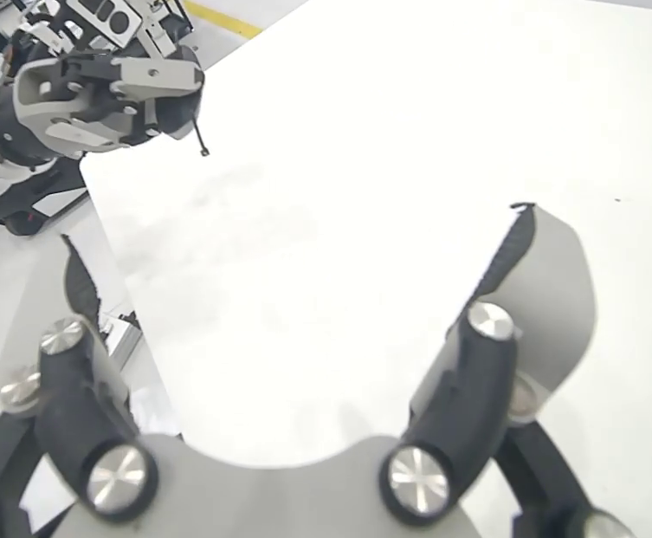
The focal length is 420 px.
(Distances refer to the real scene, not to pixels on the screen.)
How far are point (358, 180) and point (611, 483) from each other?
273 mm

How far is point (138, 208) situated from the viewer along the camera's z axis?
1.511 feet

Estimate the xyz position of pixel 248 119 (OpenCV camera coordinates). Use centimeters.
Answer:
(-10.0, -20.1, 49.1)

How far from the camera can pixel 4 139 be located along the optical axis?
0.775 ft

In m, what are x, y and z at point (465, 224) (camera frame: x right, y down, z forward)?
(0.114, -0.040, 0.333)

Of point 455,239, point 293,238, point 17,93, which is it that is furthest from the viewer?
point 293,238

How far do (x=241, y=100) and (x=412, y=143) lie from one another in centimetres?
26.4

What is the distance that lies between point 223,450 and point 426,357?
0.16m

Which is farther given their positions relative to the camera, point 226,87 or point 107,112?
point 226,87

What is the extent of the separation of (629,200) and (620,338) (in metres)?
0.11

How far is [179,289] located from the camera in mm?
378

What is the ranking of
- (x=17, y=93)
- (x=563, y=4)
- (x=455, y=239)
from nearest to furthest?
(x=17, y=93) → (x=455, y=239) → (x=563, y=4)

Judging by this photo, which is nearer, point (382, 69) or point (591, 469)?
point (591, 469)

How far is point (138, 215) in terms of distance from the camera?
17.87 inches

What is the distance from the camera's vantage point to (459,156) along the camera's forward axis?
14.52 inches

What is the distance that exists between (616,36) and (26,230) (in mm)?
2080

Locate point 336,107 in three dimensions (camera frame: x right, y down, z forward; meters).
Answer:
(0.015, -0.196, 0.453)

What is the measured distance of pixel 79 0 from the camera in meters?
0.24

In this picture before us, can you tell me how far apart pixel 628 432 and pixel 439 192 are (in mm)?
200

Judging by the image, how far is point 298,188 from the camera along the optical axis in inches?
15.93

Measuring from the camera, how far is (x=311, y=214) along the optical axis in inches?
15.06

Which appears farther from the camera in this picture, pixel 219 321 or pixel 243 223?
pixel 243 223

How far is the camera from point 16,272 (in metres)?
1.60
